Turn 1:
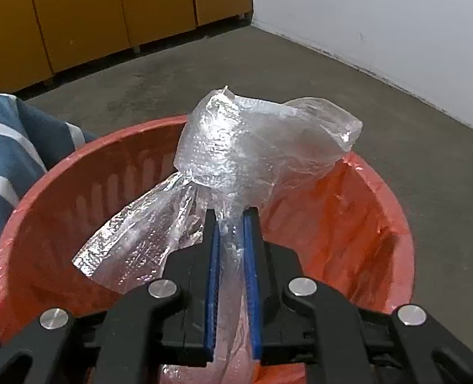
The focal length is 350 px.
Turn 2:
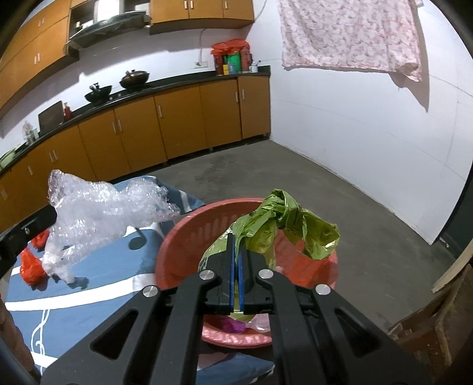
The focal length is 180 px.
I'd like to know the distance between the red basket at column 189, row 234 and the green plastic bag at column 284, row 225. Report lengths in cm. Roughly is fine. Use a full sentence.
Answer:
Going straight from the red basket at column 189, row 234 to the green plastic bag at column 284, row 225 covers 23 cm.
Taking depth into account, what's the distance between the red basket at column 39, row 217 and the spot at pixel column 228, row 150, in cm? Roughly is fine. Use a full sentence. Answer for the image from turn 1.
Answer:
Measured in 3D, the distance from the red basket at column 39, row 217 to the spot at pixel column 228, row 150 is 20 cm.
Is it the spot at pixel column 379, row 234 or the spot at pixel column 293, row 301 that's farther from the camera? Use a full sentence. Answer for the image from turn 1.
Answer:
Of the spot at pixel column 379, row 234 and the spot at pixel column 293, row 301, the more remote from the camera is the spot at pixel column 379, row 234.
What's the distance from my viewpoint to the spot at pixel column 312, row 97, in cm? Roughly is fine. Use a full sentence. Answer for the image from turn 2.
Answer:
From the lens, the spot at pixel column 312, row 97 is about 126 cm away.
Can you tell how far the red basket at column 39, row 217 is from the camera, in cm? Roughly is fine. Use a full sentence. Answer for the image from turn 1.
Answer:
The distance between the lens and the red basket at column 39, row 217 is 25 cm.
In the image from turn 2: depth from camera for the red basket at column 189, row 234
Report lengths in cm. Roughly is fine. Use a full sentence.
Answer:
Along the camera's viewing axis, the red basket at column 189, row 234 is 33 cm out.
